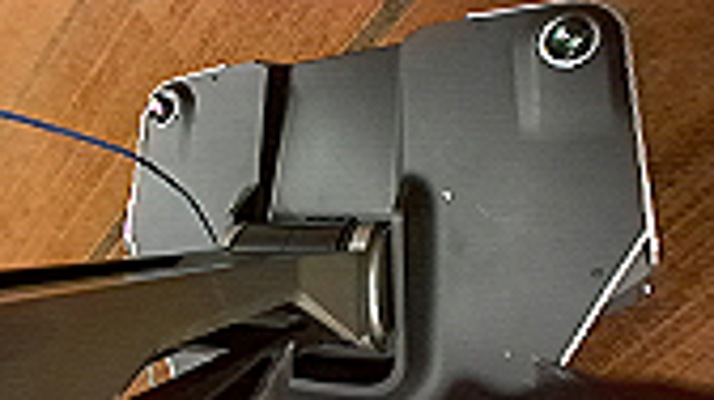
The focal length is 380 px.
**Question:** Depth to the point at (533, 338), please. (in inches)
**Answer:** 14.6

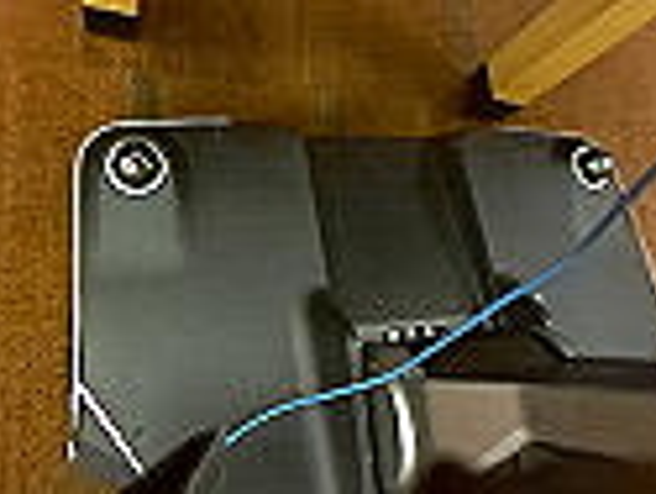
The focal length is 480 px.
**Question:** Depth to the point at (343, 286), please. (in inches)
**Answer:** 19.7

